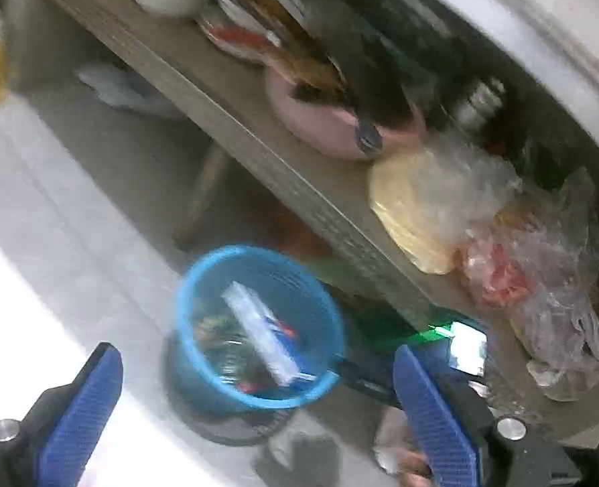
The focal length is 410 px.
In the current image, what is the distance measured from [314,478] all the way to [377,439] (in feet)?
0.495

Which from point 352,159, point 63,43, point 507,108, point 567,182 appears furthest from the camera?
point 63,43

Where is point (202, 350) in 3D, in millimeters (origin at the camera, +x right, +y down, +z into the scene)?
(-125, 141, 516)

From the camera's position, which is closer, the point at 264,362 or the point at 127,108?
the point at 264,362

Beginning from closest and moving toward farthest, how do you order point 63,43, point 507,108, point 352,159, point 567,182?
point 567,182 < point 352,159 < point 507,108 < point 63,43

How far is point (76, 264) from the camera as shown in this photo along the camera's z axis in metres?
0.698

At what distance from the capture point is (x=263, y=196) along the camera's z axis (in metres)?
1.019

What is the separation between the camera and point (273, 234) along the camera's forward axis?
3.157 feet

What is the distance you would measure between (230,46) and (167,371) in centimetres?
57.5

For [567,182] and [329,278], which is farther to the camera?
[329,278]

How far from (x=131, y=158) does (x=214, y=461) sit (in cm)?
69.2

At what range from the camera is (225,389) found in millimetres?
480

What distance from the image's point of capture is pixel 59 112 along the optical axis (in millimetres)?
880

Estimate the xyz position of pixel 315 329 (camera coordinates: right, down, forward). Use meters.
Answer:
(0.026, 0.139, 0.655)

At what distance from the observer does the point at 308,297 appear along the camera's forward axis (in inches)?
26.17

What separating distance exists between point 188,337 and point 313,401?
37.1 centimetres

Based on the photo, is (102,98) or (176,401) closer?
(176,401)

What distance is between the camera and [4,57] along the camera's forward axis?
763mm

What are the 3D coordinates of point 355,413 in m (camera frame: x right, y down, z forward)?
(0.120, 0.348, 0.791)

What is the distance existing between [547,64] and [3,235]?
881 mm

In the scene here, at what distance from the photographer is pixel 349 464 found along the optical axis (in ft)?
2.355

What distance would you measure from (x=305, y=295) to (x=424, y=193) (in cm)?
25.1

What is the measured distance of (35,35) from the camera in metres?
0.757
